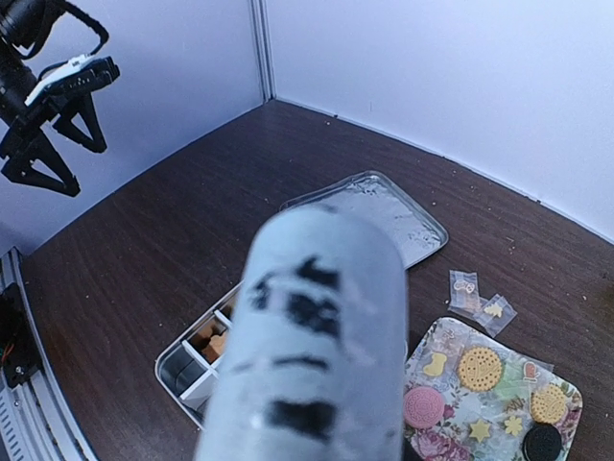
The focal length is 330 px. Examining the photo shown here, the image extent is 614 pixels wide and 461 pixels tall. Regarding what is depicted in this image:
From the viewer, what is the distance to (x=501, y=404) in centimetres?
26.3

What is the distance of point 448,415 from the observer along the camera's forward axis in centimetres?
26.9

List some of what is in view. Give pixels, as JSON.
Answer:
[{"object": "blurred grey cylinder", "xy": [312, 336]}]

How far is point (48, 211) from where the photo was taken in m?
0.48

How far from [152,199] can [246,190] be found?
176 millimetres

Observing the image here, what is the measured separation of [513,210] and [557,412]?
0.33 meters

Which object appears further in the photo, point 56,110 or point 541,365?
point 541,365

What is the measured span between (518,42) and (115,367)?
2.376 ft

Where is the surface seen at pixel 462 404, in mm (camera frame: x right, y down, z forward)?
(154, 180, 274)

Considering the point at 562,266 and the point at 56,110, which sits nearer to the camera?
the point at 56,110

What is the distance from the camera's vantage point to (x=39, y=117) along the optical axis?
22.9 cm

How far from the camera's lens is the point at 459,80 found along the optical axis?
49.0 cm

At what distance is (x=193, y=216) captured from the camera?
494mm

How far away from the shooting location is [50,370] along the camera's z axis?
0.31 metres

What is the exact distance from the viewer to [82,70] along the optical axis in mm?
220

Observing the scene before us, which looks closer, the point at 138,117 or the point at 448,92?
the point at 448,92

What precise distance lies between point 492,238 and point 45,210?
0.78 m

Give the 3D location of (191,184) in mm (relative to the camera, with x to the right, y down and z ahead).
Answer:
(-215, -77, 553)
